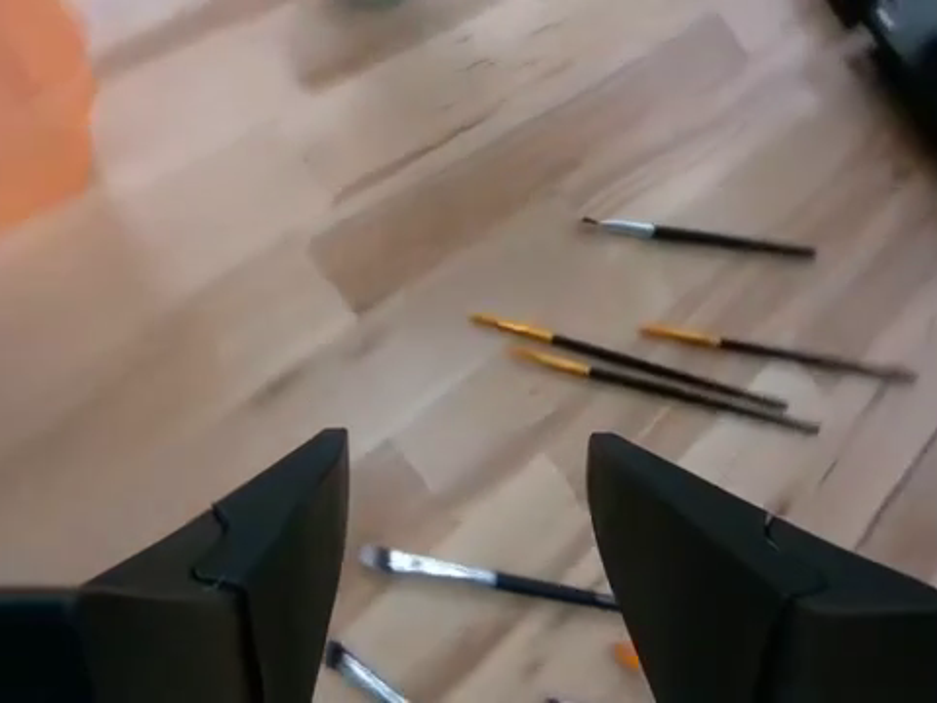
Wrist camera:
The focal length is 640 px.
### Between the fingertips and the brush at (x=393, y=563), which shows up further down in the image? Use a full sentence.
The brush at (x=393, y=563) is further down in the image.

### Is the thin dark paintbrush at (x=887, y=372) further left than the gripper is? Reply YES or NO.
NO

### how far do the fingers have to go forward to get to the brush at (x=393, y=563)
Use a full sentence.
Looking down the gripper's axis, the fingertips are behind the brush at (x=393, y=563) by 100 millimetres.

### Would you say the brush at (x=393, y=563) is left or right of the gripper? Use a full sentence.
To line up with the brush at (x=393, y=563), the gripper must shift left.

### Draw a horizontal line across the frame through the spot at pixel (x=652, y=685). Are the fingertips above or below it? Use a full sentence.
In the frame, the fingertips are above the spot at pixel (x=652, y=685).

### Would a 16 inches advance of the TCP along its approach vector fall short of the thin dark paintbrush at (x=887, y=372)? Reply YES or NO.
NO

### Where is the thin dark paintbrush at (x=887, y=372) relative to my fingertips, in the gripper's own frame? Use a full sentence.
The fingertips will meet the thin dark paintbrush at (x=887, y=372) after a gripper-frame move of 255 millimetres to the right, 69 millimetres down and 229 millimetres forward.

